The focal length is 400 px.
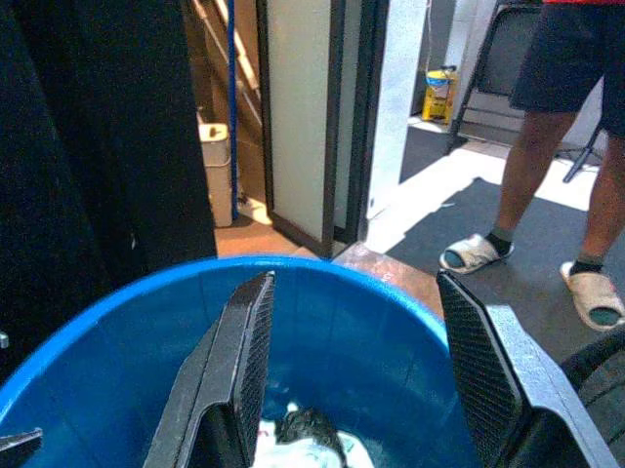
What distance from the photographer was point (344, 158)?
1128mm

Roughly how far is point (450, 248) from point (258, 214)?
692 millimetres

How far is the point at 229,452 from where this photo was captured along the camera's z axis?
0.071 m

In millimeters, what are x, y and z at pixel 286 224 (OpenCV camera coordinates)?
(-87, -14, 1316)

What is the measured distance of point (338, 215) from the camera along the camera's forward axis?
1237 mm

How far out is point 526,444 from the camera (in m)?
0.070

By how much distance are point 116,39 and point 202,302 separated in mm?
227

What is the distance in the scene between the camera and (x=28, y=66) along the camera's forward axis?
27.3 centimetres

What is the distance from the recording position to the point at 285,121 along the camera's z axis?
114.8 centimetres

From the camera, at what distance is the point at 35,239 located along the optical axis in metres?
0.317

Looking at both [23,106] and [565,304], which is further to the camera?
[565,304]

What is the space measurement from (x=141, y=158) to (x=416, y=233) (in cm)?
108.0

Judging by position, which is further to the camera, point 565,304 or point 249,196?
point 249,196

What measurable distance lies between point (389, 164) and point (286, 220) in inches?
14.92

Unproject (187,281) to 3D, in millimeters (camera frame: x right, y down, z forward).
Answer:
(-103, 43, 326)

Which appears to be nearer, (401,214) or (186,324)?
(186,324)

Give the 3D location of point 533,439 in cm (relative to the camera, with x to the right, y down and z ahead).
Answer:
(3.9, 3.7, 6.9)

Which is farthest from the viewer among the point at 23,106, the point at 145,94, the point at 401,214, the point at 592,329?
the point at 401,214

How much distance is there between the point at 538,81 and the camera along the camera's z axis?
918 mm

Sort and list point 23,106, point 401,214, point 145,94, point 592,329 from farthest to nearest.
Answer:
point 401,214 > point 592,329 > point 145,94 > point 23,106

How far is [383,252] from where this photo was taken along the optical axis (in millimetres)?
1233

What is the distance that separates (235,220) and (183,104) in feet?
3.553

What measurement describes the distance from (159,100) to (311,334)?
0.262 meters
